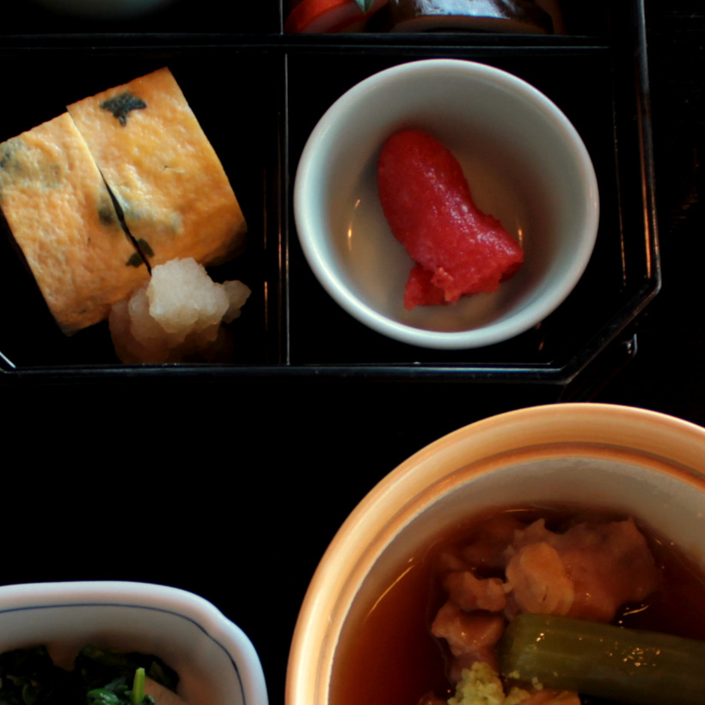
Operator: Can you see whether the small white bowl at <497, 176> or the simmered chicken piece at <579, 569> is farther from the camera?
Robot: The small white bowl.
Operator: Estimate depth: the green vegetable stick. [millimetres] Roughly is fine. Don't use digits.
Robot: Three hundred forty-seven millimetres.
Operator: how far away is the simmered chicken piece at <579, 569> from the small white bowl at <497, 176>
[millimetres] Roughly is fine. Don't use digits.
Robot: One hundred twenty-nine millimetres.
